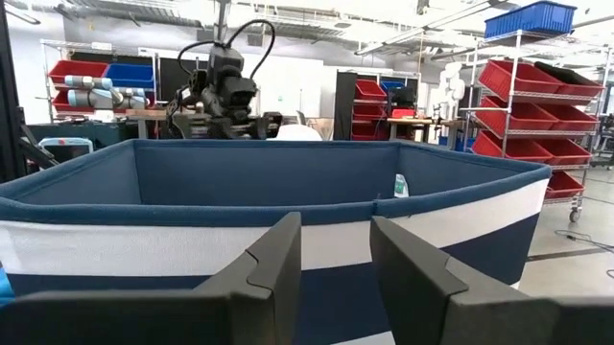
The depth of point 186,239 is 6.0 inches.
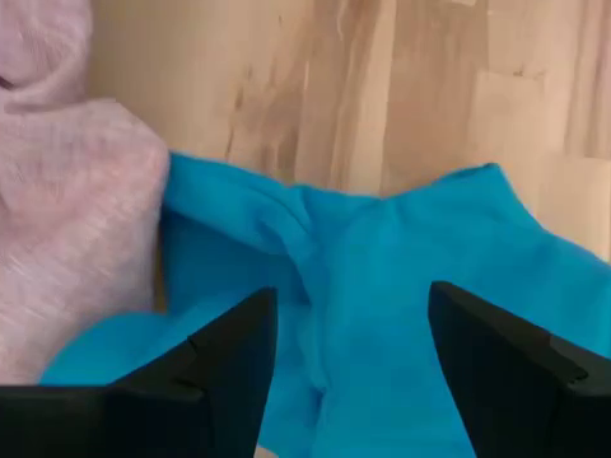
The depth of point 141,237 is 6.0 inches.
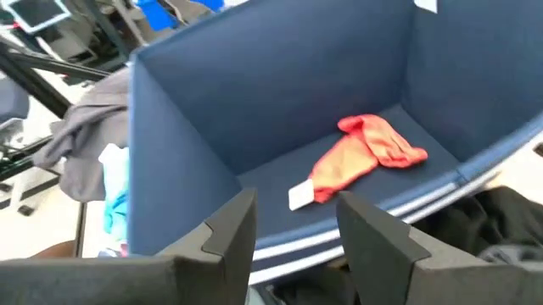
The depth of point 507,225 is 12.1 inches.
